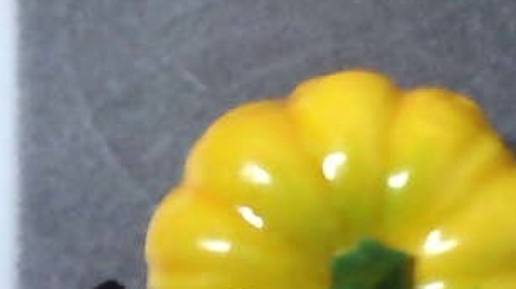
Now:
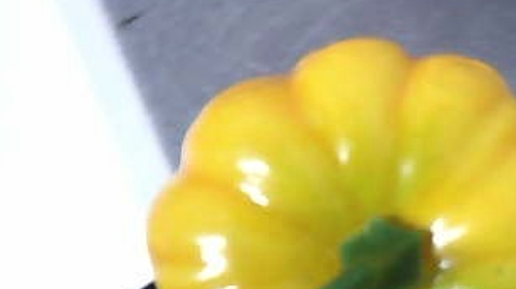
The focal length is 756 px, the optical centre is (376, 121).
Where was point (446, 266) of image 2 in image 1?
moved
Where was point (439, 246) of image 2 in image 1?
moved
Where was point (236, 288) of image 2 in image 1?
moved
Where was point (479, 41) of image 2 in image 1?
hidden
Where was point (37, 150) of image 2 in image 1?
out of view
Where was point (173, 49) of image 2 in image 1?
[88, 19]
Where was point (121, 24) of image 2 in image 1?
out of view
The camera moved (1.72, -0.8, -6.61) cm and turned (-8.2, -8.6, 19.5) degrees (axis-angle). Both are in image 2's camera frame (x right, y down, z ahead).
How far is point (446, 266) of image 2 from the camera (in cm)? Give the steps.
Match in image 1: it moved, so can't triangulate
Depth ~ 11.1 cm
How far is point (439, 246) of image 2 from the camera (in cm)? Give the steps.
Match in image 1: it moved, so can't triangulate
Depth ~ 11.2 cm
